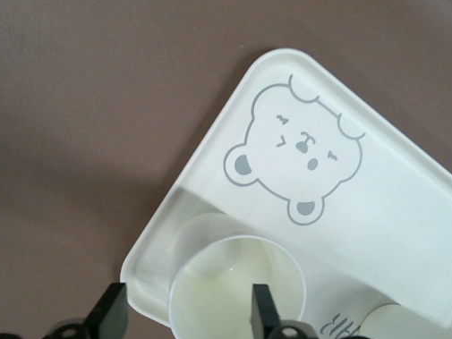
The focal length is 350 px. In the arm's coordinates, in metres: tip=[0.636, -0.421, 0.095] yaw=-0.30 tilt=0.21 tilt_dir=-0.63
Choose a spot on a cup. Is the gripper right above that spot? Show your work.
Cup: pixel (222, 257)
Going straight down, the gripper lands at: (172, 251)
Offset right in the image ≈ 0.038 m
Offset up in the image ≈ -0.012 m
Image right, in the arm's axes = (cos(yaw), sin(yaw)) = (cos(-0.30), sin(-0.30)) = (0.955, -0.296)
Image up, in the arm's axes = (-sin(yaw), cos(yaw)) = (0.296, 0.955)
Move = offset right * image right + offset up * image up = 0.038 * (0.955, -0.296) + (-0.012) * (0.296, 0.955) = (0.033, -0.023) m
New position = tip + move = (0.636, -0.421) + (0.033, -0.023) = (0.669, -0.444) m
Distance to move = sqrt(0.033^2 + (-0.023)^2) = 0.040 m
Lined up (within 0.02 m)? 0.040 >= 0.02, so no
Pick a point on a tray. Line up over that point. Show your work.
Tray: pixel (295, 159)
Going straight down, the gripper lands at: (172, 251)
Offset right in the image ≈ 0.097 m
Offset up in the image ≈ 0.061 m
Image right, in the arm's axes = (cos(yaw), sin(yaw)) = (cos(-0.30), sin(-0.30)) = (0.955, -0.296)
Image up, in the arm's axes = (-sin(yaw), cos(yaw)) = (0.296, 0.955)
Move = offset right * image right + offset up * image up = 0.097 * (0.955, -0.296) + 0.061 * (0.296, 0.955) = (0.111, 0.030) m
New position = tip + move = (0.636, -0.421) + (0.111, 0.030) = (0.747, -0.391) m
Distance to move = sqrt(0.111^2 + 0.030^2) = 0.115 m
Lined up to begin with (within 0.02 m)? 0.115 >= 0.02, so no
